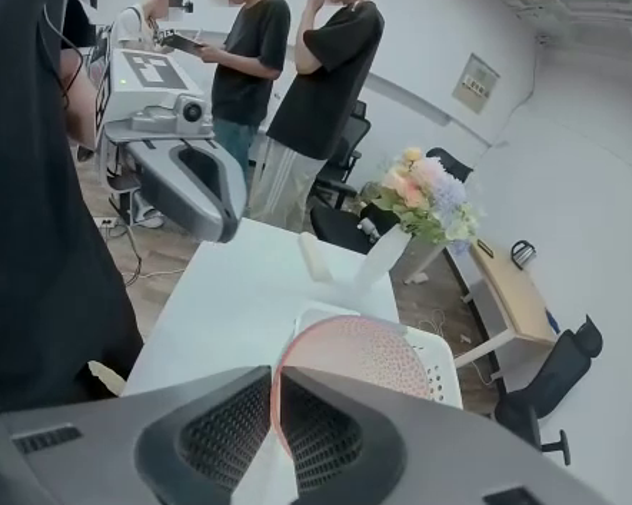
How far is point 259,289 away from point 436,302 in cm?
219.1

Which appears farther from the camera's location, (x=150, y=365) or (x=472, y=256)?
(x=472, y=256)

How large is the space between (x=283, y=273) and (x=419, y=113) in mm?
2552

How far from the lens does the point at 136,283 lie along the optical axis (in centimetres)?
105.1

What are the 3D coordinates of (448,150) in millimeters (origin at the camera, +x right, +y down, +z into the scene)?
(1650, -1227, 2402)

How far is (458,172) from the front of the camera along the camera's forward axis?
134.8 centimetres

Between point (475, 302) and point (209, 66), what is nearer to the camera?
point (209, 66)

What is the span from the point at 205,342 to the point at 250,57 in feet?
3.792

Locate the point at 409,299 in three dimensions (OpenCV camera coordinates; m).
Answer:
(0.901, 0.442, 2.015)

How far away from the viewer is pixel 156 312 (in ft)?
3.277

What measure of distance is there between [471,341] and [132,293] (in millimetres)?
2933

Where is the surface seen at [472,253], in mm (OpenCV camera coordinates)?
(1097, 5, 1395)

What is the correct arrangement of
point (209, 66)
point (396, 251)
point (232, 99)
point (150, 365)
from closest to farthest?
1. point (150, 365)
2. point (396, 251)
3. point (232, 99)
4. point (209, 66)

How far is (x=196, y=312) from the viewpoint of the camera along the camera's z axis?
1.356ft

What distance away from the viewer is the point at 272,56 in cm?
79.3

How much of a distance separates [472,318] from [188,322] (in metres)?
2.803

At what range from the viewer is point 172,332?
0.363 meters

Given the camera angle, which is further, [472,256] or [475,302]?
[475,302]

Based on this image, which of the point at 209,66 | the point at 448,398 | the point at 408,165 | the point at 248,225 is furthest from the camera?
the point at 209,66

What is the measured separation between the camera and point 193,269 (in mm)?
480

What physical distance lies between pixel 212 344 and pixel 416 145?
9.354 ft

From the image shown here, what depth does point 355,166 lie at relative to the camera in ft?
8.544

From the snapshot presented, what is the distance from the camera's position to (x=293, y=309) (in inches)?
20.33
